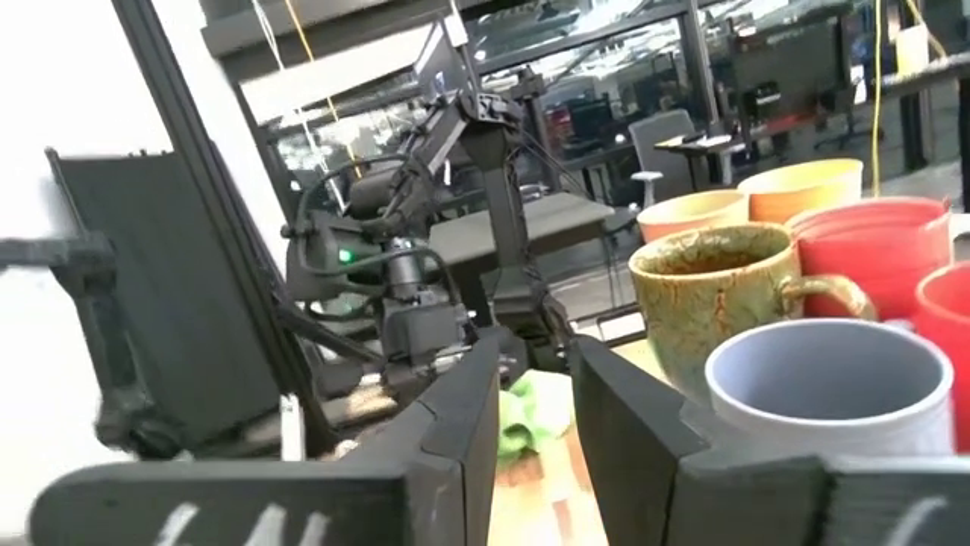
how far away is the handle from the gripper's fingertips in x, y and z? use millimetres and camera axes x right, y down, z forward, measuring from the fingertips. 165, -11, 153
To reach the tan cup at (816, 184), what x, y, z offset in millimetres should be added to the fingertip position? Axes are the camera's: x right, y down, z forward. 235, -86, 264
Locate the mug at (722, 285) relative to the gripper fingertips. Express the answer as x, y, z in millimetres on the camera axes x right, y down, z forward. 119, -11, 170
